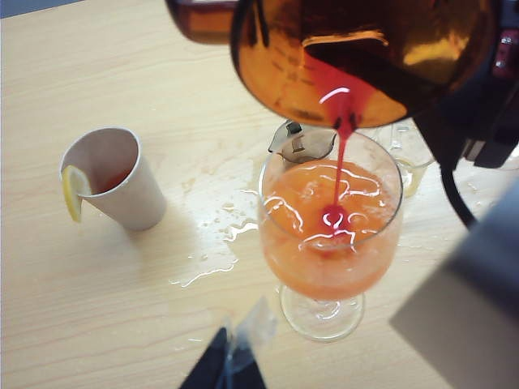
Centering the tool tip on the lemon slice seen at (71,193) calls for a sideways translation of fifteen centimetres left.
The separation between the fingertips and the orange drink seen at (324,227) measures ten centimetres.
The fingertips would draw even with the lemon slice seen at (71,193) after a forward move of nineteen centimetres.
